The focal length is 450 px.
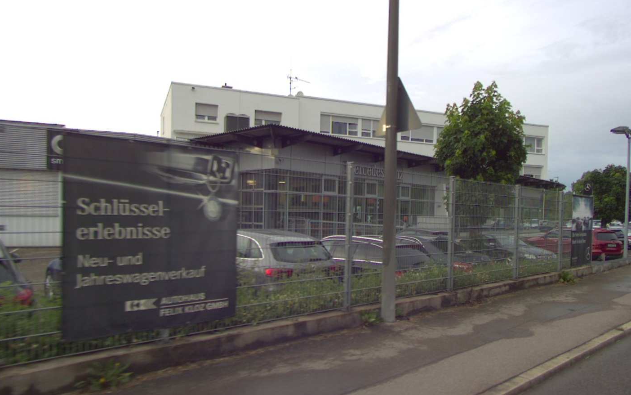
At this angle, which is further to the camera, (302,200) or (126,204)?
(302,200)

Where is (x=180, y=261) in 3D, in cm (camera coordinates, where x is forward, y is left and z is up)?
(424, 130, -60)

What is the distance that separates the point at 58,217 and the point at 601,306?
26.8 feet

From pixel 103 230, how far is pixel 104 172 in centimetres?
49

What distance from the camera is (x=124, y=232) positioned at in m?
3.92

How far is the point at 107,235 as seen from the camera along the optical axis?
12.5 ft

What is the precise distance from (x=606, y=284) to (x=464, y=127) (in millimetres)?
5020

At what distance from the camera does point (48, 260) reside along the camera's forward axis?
3852 mm

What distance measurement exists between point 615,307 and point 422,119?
479 cm

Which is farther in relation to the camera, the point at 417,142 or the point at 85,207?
the point at 417,142

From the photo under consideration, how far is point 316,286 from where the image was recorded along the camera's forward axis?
6.80 metres

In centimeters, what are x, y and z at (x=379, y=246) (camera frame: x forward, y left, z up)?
(623, -89, -66)

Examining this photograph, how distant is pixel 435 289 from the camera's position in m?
7.43

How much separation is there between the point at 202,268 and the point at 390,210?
106 inches

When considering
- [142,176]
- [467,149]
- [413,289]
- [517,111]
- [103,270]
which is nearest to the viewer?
[103,270]

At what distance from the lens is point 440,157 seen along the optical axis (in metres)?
12.8

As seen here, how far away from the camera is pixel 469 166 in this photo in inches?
485

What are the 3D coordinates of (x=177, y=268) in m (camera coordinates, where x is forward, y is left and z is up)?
(4.25, 1.34, -0.67)

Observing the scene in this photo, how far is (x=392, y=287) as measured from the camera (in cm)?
670

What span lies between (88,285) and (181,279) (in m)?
0.83

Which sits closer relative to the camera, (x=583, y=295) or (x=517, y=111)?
(x=583, y=295)

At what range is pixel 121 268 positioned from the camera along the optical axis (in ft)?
12.8

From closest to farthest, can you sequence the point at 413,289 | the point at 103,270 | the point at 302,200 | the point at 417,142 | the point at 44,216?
the point at 44,216 < the point at 103,270 < the point at 302,200 < the point at 413,289 < the point at 417,142
